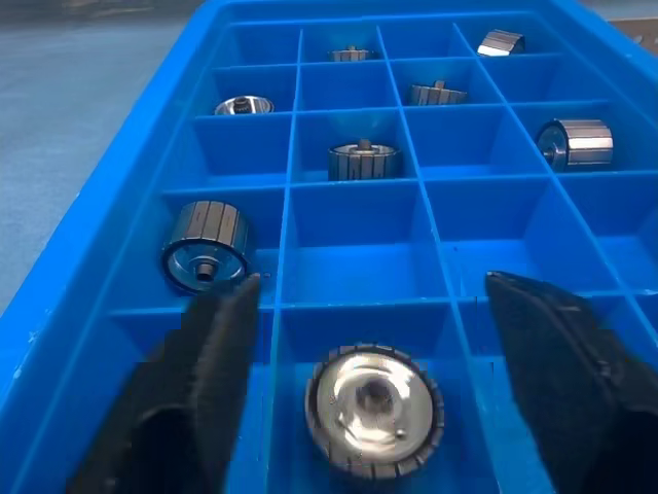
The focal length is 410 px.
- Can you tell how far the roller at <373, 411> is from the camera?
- Approx. 113 mm
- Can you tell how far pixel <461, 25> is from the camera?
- Approx. 266 mm
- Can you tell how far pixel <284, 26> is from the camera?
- Approx. 268 mm
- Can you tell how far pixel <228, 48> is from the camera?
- Approx. 259 mm
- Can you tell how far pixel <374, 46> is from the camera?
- Approx. 275 mm
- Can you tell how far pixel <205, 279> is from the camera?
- Approx. 157 mm
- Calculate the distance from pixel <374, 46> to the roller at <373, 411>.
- Approx. 247 mm
